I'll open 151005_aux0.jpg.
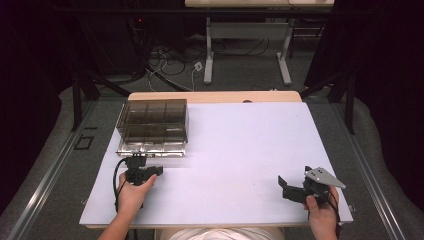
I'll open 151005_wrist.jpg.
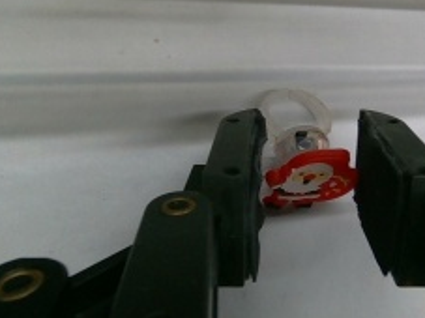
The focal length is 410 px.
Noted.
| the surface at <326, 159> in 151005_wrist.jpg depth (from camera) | 8.7 cm. |
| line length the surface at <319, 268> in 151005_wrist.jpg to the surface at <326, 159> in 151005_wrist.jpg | 3.5 cm. |
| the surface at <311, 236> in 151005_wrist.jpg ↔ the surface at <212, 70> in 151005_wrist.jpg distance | 5.4 cm. |
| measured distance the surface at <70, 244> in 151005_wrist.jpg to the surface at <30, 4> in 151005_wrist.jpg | 6.3 cm. |
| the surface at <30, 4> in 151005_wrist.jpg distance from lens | 11.3 cm. |
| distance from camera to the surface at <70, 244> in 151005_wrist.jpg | 10.1 cm. |
